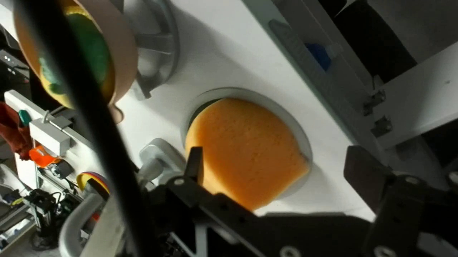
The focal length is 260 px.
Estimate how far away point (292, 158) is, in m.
0.27
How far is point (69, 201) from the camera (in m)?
1.06
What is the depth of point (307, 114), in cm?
25.3
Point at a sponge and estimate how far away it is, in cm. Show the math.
Location: (255, 162)
Endpoints: (205, 107), (277, 196)
Apparent size = sqrt((277 - 205)^2 + (196 - 107)^2) = 114 px
Actual size: about 11.4 cm
Depth = focal length * actual size / apparent size = 260 * 11.4 / 114 = 26.0 cm
